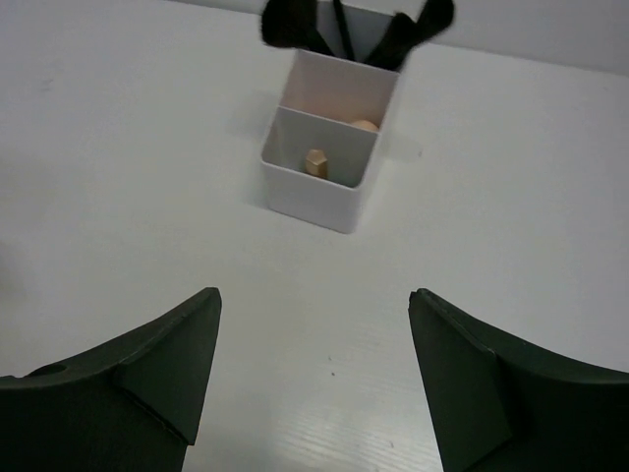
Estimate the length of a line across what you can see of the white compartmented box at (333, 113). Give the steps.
True span ≈ 10.2 cm
Edges: (282, 96), (388, 132)
Span in pixels = √((388 - 282)² + (132 - 96)²) = 112 px
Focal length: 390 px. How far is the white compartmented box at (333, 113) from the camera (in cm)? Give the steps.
Distance = focal length · true span / span in pixels = 390 · 10.2 / 112 = 35.5 cm
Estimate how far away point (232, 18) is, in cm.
54.5
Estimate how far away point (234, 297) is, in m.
0.333
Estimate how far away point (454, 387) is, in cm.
10.2
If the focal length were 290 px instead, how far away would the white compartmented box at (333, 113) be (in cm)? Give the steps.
Distance = focal length · true span / span in pixels = 290 · 10.2 / 112 = 26.4 cm
